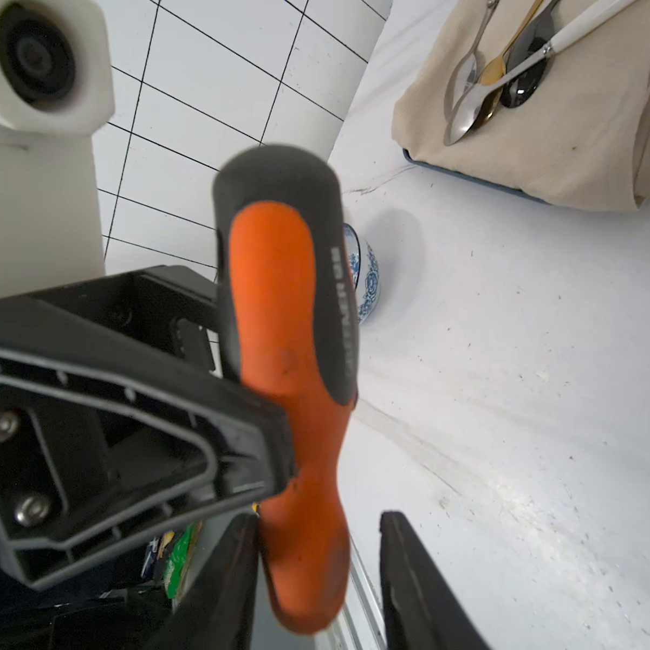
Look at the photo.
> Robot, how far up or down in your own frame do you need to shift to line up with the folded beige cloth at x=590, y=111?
98 mm up
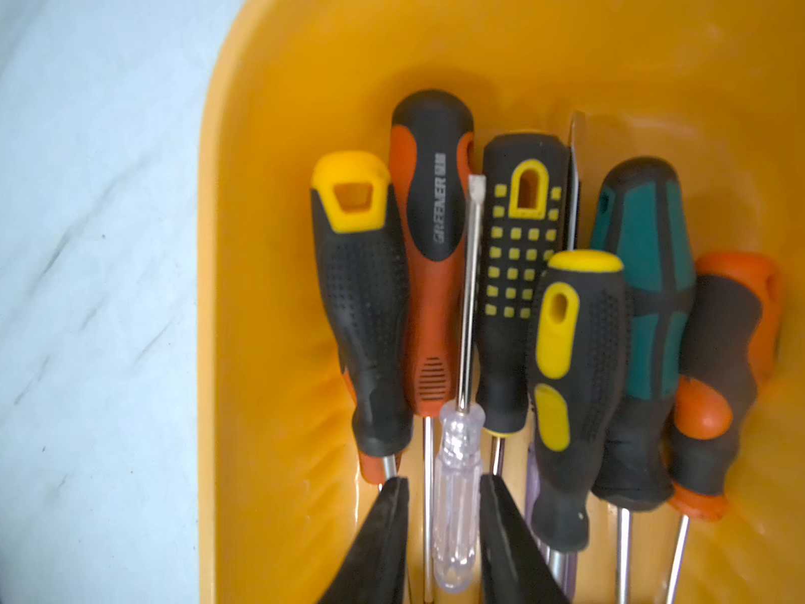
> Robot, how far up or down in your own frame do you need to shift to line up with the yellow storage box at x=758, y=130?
86 mm up
